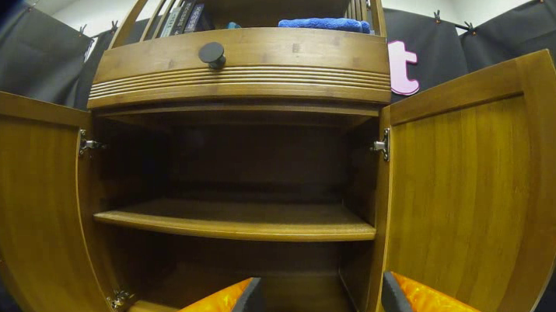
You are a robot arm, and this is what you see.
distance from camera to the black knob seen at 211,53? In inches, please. Looks like 12.9 in.
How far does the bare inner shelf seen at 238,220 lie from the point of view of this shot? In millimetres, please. Maybe 440 mm.
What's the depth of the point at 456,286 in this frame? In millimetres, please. Around 168 mm.
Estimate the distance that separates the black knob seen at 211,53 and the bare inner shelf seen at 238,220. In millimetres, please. Somewhere around 322 mm.
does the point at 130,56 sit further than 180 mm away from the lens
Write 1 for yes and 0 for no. 1
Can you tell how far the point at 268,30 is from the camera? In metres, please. Maybe 0.377 m.
